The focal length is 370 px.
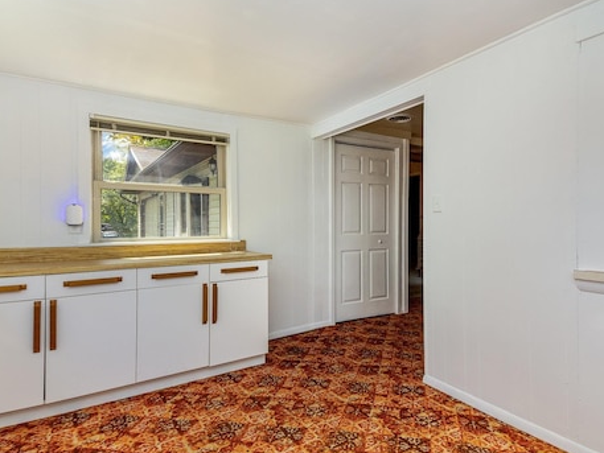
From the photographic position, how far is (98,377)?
2514 millimetres

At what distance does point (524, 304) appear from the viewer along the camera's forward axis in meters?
1.97

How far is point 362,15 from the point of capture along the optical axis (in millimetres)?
1894

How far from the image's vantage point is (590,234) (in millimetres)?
1682

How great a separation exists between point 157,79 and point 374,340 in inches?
116

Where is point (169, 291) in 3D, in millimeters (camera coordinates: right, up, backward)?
(-930, -468, -2766)

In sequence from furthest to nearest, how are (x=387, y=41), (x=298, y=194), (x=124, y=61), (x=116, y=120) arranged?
(x=298, y=194)
(x=116, y=120)
(x=124, y=61)
(x=387, y=41)

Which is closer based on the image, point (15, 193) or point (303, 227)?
point (15, 193)

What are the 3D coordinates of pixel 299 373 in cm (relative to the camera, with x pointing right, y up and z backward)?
(-1, -116, -294)

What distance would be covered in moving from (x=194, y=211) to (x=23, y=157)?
4.23 ft

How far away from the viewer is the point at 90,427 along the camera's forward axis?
227 centimetres

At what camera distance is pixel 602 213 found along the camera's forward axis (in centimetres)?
164

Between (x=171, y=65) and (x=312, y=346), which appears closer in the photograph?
(x=171, y=65)

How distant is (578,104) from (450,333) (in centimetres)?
153

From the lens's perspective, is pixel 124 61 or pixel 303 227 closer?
pixel 124 61

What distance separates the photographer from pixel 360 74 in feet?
8.71

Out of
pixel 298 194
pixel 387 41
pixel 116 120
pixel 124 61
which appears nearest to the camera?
pixel 387 41

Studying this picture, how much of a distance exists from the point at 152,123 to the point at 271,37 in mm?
1628

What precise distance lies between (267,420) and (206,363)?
33.4 inches

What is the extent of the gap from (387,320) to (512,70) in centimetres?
307

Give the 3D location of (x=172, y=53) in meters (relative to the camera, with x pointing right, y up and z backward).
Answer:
(-0.79, 1.07, -2.43)

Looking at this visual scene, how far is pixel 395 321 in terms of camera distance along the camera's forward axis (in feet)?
14.1

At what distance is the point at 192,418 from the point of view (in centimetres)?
231
